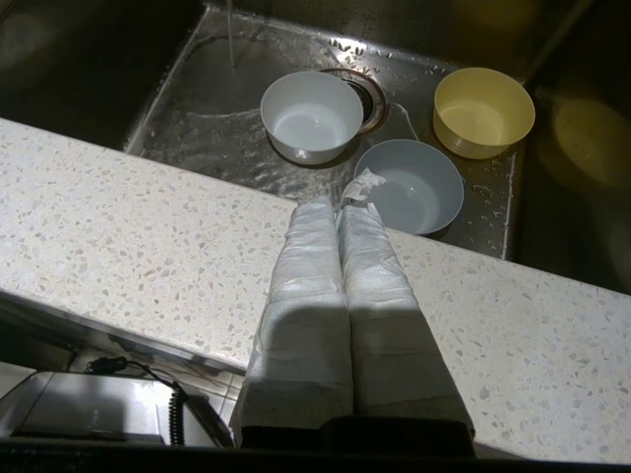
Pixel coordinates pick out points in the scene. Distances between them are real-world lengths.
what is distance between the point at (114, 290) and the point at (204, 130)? 346 mm.
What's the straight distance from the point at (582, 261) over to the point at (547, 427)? 211 mm.
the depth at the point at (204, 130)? 521 mm.
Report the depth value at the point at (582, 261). 369 mm.
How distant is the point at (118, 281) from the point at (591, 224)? 371 mm.
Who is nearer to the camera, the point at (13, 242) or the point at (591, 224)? The point at (13, 242).
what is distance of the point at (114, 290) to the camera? 216 mm.
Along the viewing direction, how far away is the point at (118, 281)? 218 mm.
